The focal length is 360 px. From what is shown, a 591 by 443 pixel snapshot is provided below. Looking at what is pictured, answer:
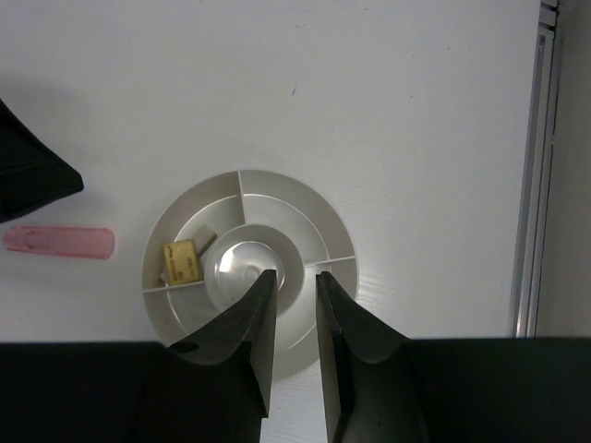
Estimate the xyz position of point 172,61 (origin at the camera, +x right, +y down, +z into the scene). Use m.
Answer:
(-0.127, -0.161, 0.353)

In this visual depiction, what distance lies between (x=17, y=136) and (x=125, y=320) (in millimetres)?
173

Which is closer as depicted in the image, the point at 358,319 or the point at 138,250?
the point at 358,319

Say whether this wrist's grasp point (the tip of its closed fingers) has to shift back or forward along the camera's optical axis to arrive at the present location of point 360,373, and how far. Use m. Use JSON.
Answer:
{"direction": "back", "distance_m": 0.089}

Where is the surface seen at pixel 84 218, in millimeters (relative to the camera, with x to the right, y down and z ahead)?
(-192, -7, 318)

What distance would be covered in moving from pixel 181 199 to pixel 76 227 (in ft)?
0.432

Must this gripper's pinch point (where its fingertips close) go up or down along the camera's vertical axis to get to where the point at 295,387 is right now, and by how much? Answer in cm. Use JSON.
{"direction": "down", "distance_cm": 12.5}

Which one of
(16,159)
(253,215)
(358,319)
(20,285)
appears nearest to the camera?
(358,319)

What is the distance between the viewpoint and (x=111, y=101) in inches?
13.28

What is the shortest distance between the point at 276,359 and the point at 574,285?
34.8 centimetres

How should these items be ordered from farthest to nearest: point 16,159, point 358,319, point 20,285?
point 20,285 > point 16,159 > point 358,319

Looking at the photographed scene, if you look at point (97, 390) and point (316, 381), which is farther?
point (316, 381)

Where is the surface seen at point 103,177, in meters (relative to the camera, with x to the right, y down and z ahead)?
(-0.179, -0.044, 0.326)

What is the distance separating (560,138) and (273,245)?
0.421 metres

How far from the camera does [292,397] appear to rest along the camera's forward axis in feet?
1.071

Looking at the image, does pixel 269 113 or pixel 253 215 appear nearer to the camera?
pixel 253 215

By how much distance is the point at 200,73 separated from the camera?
357 mm

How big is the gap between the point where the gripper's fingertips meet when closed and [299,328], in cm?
11.0

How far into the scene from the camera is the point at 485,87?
1.356 feet

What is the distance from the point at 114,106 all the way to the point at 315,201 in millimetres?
220

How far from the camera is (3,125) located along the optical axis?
193 millimetres

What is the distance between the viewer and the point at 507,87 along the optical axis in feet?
1.374

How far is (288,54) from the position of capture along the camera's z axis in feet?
1.234

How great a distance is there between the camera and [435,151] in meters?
0.389

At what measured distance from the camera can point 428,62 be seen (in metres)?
0.405

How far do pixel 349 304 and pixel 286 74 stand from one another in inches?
12.73

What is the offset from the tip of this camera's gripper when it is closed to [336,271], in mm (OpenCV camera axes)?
(27, 11, 111)
